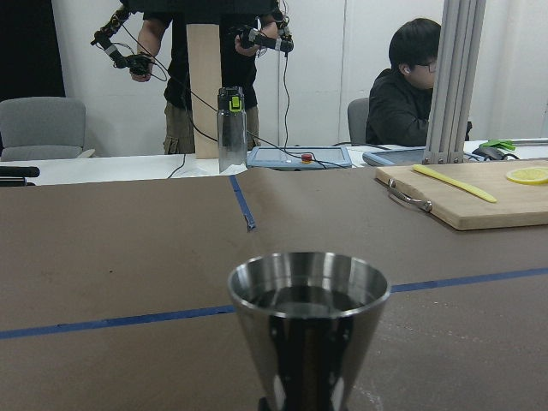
What distance separates pixel <459, 217> from pixel <383, 339>? In millimetres, please. Answer: 234
Which is closer to where the photo was taken from, pixel <42, 259> or pixel <408, 293>? Answer: pixel <408, 293>
Please report the distance between the lens and pixel <459, 217>. In millimetres, please. Answer: 453
